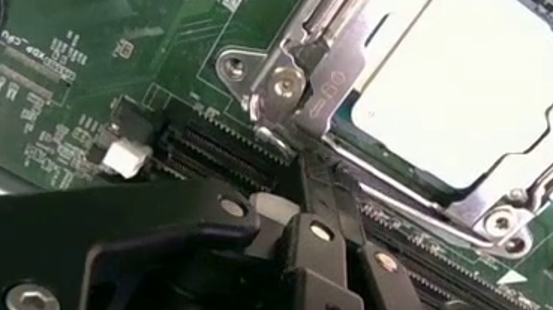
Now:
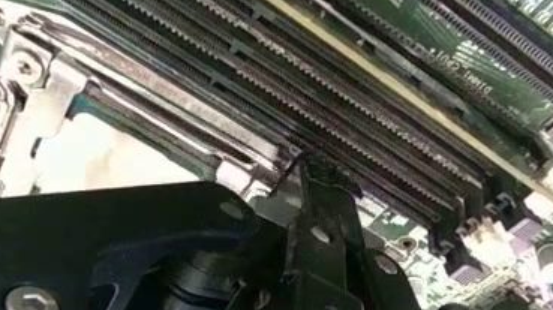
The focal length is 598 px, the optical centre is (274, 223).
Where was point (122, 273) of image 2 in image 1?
on the gripper
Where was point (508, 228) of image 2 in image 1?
out of view
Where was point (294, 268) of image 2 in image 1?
on the gripper
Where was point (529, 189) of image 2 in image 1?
out of view
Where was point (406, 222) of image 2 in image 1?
out of view
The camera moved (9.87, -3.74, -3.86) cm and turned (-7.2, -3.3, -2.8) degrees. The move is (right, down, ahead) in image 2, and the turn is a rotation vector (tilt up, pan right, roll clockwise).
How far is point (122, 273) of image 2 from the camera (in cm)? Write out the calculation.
Same point in image 1: it moves with the camera, so can't triangulate
Depth ≈ 9.1 cm
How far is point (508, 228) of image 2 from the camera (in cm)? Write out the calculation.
Same point in image 1: out of view, so can't triangulate
Depth ≈ 14.3 cm
